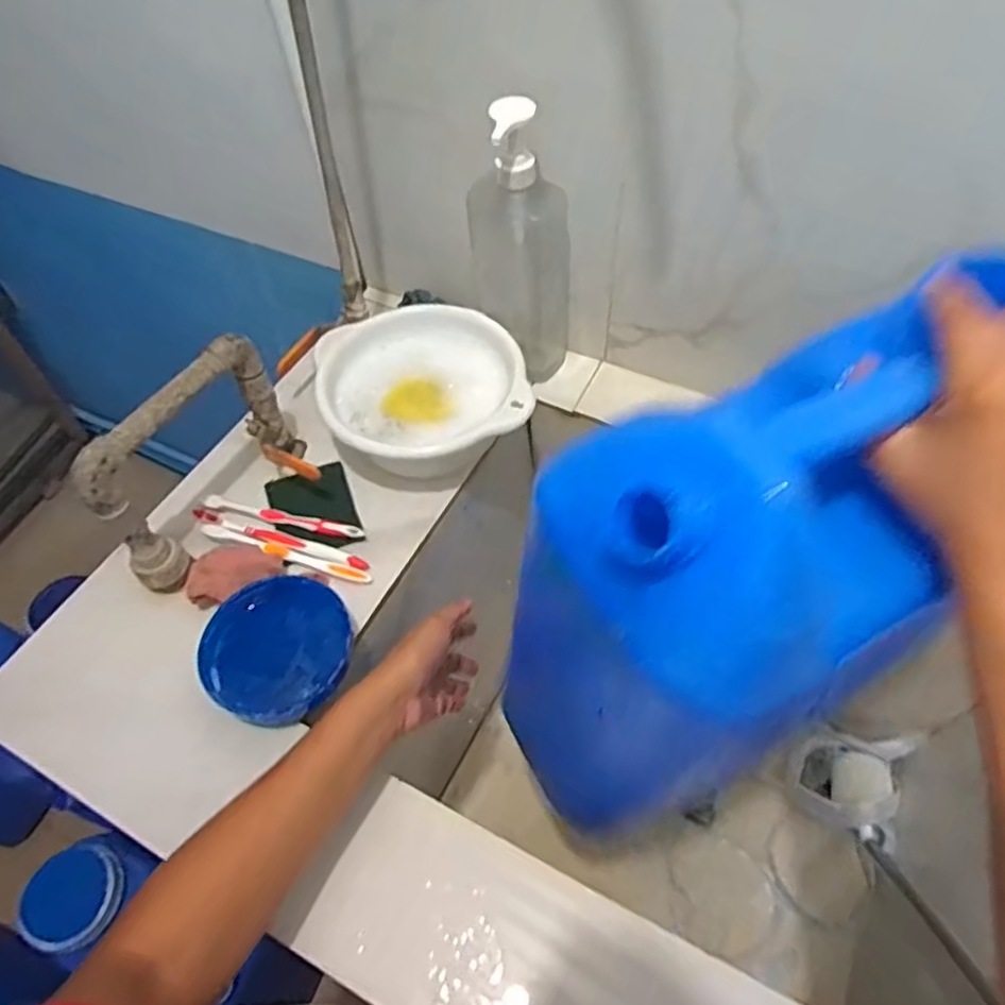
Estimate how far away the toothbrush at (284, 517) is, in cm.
68.5
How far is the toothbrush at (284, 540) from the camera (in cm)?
67.2
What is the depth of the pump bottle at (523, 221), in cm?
68.4
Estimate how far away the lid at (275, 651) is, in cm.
58.8
